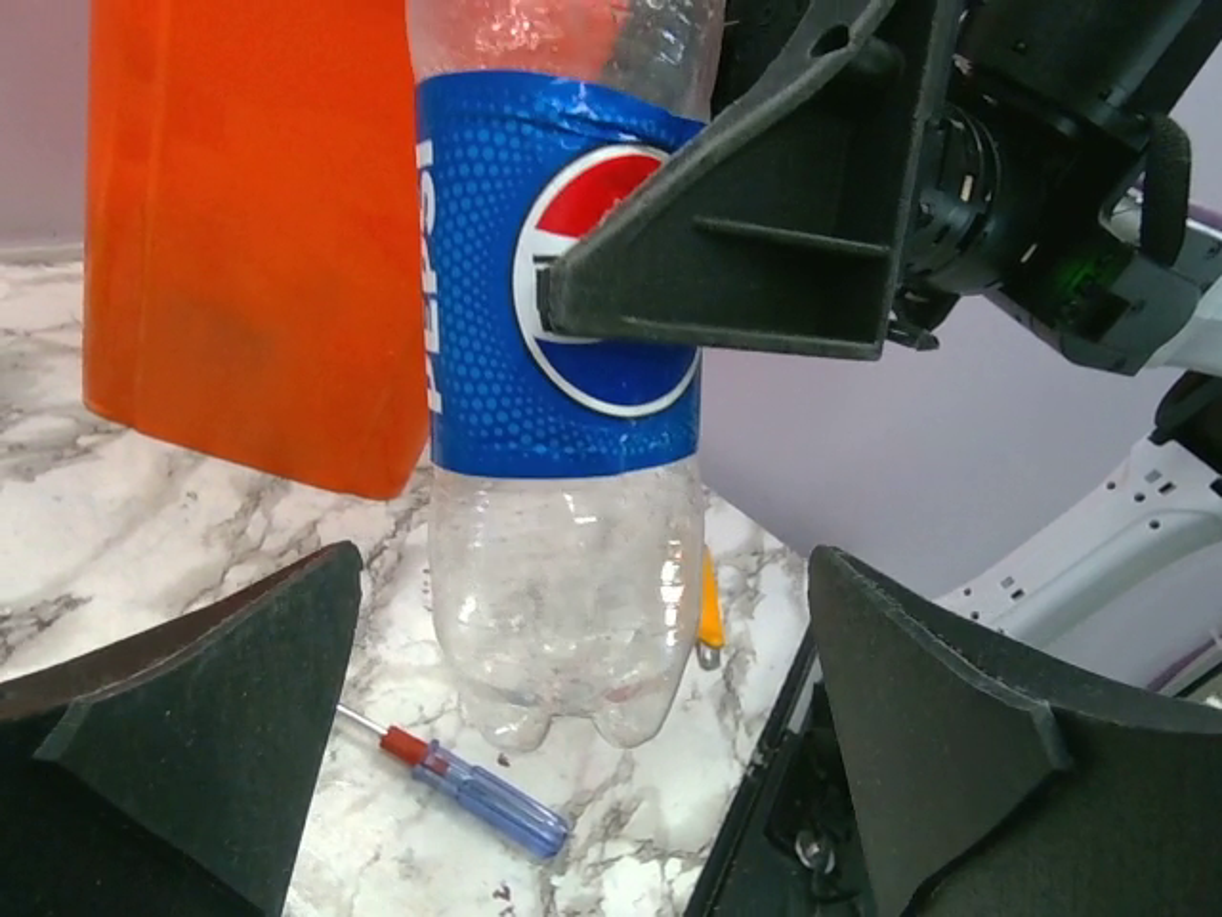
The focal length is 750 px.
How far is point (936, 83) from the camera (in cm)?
15.5
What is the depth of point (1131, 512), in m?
0.439
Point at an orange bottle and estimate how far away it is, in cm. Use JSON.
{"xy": [256, 339], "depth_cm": 48.5}
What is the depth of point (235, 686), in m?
0.099
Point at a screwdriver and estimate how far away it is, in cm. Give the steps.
Location: (524, 820)
Endpoints: (362, 715), (562, 845)
Apparent size = √((562 - 362)² + (845 - 715)²) = 239 px
Physical size ≈ 13.9 cm
Depth = focal length × physical size / apparent size = 750 × 13.9 / 239 = 43.6 cm
